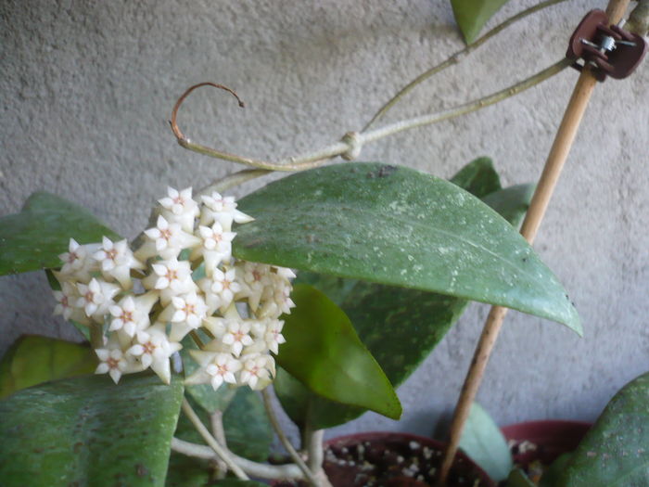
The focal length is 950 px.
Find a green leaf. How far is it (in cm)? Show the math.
Position in the image: (400, 236)
Opposite edges: (244, 199), (564, 291)
Apparent size = √((564 - 244)² + (291 - 199)²) = 333 px
True size ≈ 12.7 cm
Distance = focal length · true size / apparent size = 950 · 12.7 / 333 = 36.2 cm
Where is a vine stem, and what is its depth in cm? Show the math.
Position in the image: (356, 139)
Opposite edges: (181, 145), (570, 61)
Apparent size = √((570 - 181)² + (145 - 61)²) = 398 px
True size ≈ 18.4 cm
Distance = focal length · true size / apparent size = 950 · 18.4 / 398 = 43.9 cm
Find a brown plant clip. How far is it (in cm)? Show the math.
Position in the image: (605, 47)
Opposite edges: (573, 33), (640, 62)
Apparent size = √((640 - 573)² + (62 - 33)²) = 73 px
True size ≈ 3.5 cm
Distance = focal length · true size / apparent size = 950 · 3.5 / 73 = 45.5 cm
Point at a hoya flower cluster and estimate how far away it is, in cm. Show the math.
Position in the image: (180, 296)
Opposite edges: (56, 272), (289, 311)
Apparent size = √((289 - 56)² + (311 - 272)²) = 236 px
True size ≈ 9.3 cm
Distance = focal length · true size / apparent size = 950 · 9.3 / 236 = 37.4 cm
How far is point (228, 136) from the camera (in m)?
0.566
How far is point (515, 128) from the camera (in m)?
0.598
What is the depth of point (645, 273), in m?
0.659
